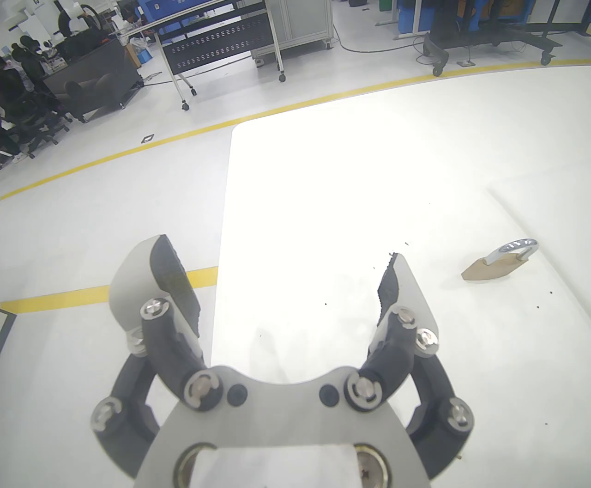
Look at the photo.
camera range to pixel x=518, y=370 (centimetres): 16.7
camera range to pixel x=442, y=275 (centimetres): 22.1
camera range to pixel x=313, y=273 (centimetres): 25.1
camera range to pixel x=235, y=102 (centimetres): 229.9
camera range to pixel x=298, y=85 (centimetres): 219.9
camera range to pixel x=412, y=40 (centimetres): 230.3
